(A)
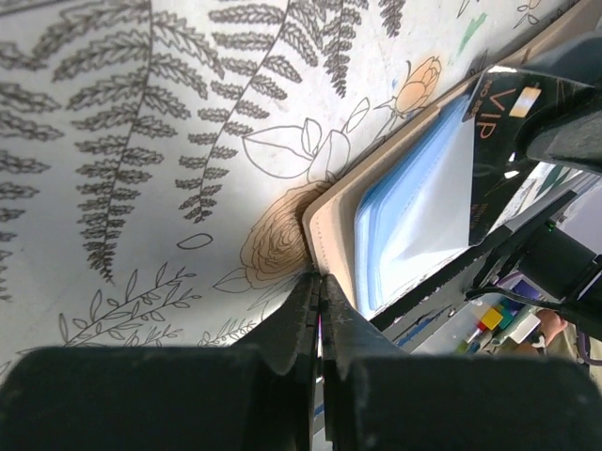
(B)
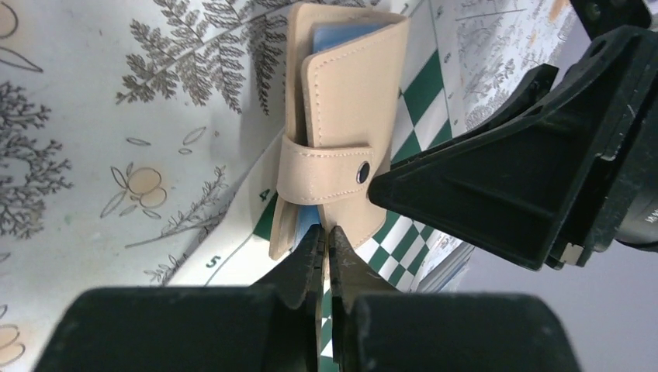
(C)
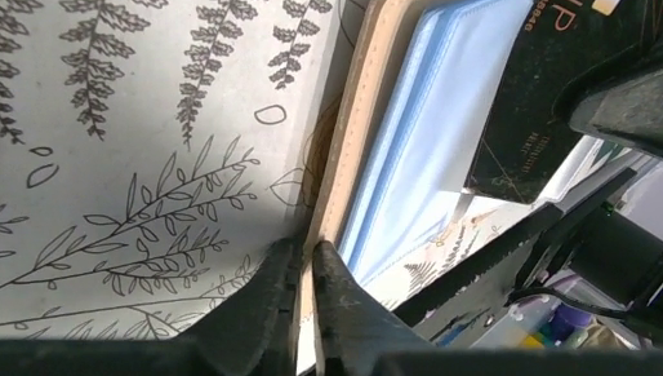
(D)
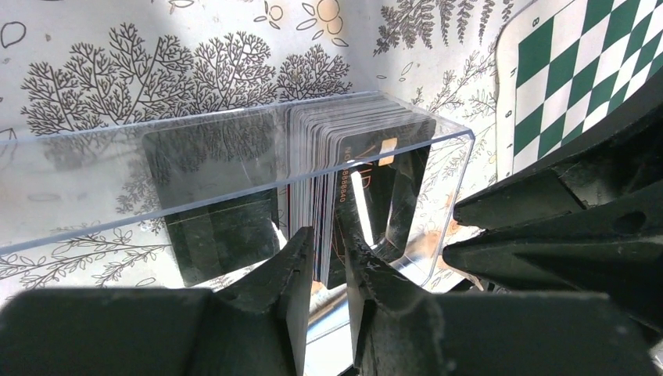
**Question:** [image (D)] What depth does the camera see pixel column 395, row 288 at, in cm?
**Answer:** 8.0 centimetres

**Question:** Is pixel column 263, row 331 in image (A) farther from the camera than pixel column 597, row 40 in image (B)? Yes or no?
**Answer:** no

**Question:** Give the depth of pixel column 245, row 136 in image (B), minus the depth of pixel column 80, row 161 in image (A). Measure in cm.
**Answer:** 6.2 centimetres

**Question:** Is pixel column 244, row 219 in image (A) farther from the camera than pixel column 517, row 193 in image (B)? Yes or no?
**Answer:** no

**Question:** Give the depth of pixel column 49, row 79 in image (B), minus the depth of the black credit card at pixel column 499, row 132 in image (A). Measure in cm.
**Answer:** -7.1 centimetres

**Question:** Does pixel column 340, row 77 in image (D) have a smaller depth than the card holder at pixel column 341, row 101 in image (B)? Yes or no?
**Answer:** no

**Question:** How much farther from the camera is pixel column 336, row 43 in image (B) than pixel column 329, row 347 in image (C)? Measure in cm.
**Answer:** 3.5 centimetres

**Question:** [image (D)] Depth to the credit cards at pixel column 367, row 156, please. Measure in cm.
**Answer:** 13.0 centimetres

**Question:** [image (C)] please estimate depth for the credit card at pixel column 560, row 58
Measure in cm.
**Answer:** 17.9 centimetres

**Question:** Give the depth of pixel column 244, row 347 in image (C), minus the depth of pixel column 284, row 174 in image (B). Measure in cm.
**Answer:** -4.7 centimetres

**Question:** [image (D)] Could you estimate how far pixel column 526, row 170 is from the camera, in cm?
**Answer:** 15.2 centimetres

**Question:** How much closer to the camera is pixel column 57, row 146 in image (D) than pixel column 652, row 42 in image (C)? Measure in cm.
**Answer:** 6.8 centimetres

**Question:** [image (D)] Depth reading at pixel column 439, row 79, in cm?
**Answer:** 20.4 centimetres

